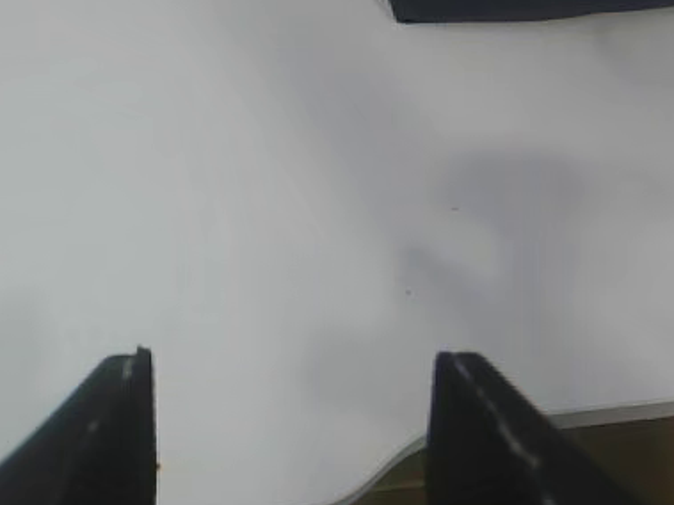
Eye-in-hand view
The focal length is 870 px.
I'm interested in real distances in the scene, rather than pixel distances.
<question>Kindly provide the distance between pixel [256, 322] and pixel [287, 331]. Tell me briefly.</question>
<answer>distance from pixel [256, 322] to pixel [287, 331] is roughly 0.014 m</answer>
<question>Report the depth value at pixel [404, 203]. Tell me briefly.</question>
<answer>The distance from the camera to pixel [404, 203] is 0.439 m.</answer>
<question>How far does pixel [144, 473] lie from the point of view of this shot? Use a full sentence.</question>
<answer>The estimated depth of pixel [144, 473] from the camera is 0.112 m.</answer>
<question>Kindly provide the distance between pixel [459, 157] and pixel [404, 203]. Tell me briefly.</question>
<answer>Straight-line distance, pixel [459, 157] to pixel [404, 203]: 0.046 m.</answer>
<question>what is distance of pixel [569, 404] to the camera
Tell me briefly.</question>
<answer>Pixel [569, 404] has a depth from the camera of 0.393 m.</answer>
